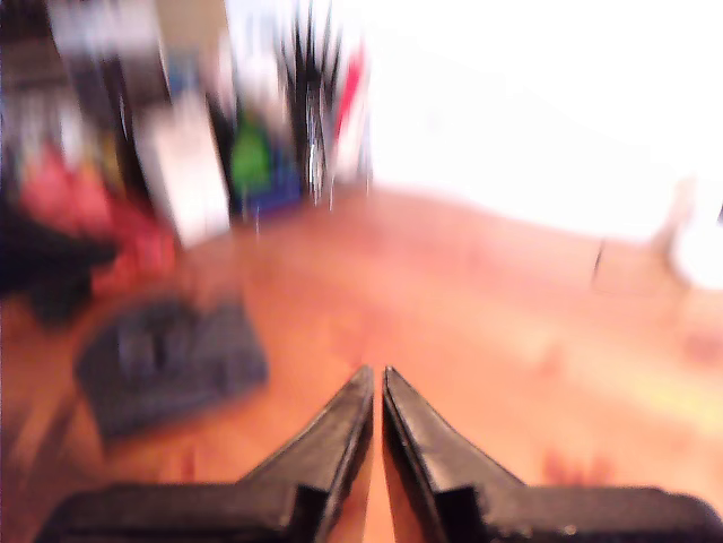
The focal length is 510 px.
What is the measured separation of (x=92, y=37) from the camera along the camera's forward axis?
66.5 cm

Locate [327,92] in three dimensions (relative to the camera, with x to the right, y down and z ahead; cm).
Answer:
(-6.8, -29.5, 84.8)

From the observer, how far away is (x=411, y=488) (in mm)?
89

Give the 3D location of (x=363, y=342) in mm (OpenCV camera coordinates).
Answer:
(-6, 74, 536)

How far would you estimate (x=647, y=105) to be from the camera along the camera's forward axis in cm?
62.6

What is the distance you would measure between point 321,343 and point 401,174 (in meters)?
0.479

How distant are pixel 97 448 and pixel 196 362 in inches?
4.40

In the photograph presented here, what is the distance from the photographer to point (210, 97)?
2.516ft

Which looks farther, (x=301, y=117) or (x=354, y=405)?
(x=301, y=117)

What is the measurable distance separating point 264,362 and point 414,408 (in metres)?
0.431

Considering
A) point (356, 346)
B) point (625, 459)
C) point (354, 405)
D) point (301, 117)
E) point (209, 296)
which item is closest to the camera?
point (354, 405)

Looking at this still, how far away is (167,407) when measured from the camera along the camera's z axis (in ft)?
1.511

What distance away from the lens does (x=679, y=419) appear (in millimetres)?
423

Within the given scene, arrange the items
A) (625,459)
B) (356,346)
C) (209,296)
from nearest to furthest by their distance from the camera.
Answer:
(625,459), (356,346), (209,296)

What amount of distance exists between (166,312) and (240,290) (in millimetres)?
90

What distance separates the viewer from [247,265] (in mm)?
700

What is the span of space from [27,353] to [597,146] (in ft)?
2.395

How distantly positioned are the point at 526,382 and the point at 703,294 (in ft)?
0.854

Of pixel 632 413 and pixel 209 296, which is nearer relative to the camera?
pixel 632 413

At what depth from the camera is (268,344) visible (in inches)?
21.36

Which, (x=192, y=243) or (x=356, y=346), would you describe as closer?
(x=356, y=346)

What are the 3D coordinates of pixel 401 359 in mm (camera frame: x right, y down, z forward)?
(33, 87, 509)

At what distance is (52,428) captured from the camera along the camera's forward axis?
0.458 m
